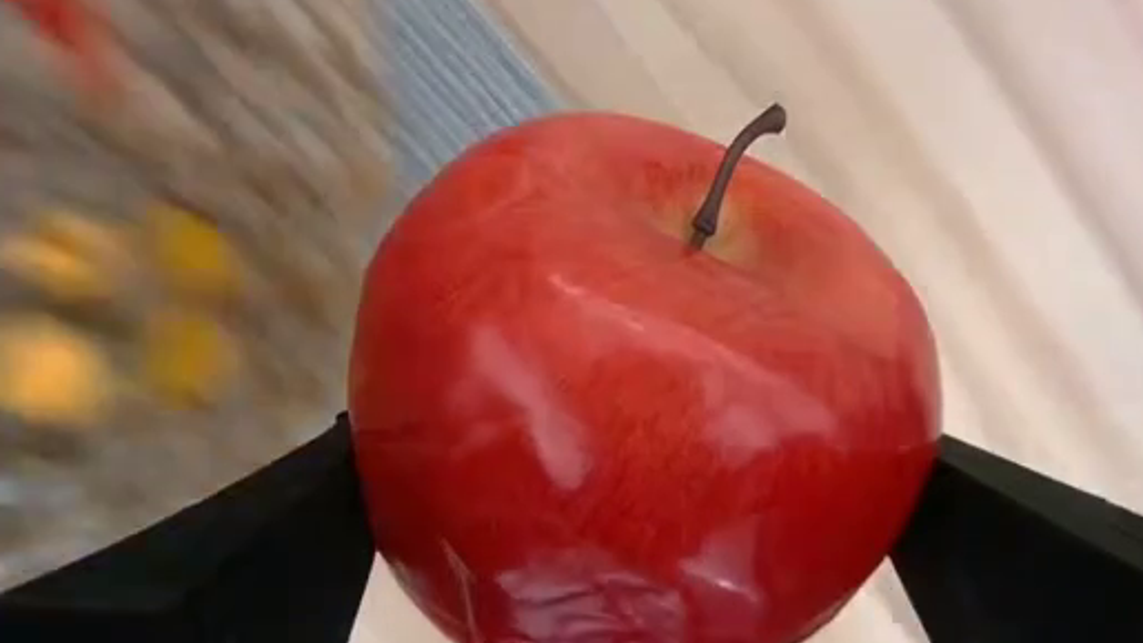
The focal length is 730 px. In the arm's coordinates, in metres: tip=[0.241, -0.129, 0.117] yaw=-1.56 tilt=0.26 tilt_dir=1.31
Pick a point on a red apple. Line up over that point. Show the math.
Red apple: pixel (640, 389)
Spot straight below the gripper: (637, 437)
Error right in the picture ≈ 0.005 m
Error up in the picture ≈ 0.021 m
Picture right, in the arm's axes = (cos(yaw), sin(yaw)) = (cos(-1.56), sin(-1.56)) = (0.011, -1.000)
Picture up, in the arm's axes = (-sin(yaw), cos(yaw)) = (1.000, 0.011)
Move = error right × picture right + error up × picture up = 0.005 × (0.011, -1.000) + 0.021 × (1.000, 0.011) = (0.021, -0.005) m
Target = tip + move = (0.241, -0.129) + (0.021, -0.005) = (0.262, -0.134) m
Distance to move = √(0.021² + (-0.005)²) = 0.022 m
Already lined up (within 0.02 m)? 0.022 ≥ 0.02, so no
